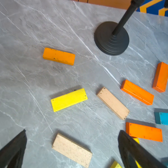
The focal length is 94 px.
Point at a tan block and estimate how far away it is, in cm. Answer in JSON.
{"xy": [72, 149], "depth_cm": 20.7}
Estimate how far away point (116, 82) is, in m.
0.277
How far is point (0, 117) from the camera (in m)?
0.220
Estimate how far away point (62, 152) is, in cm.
20.4
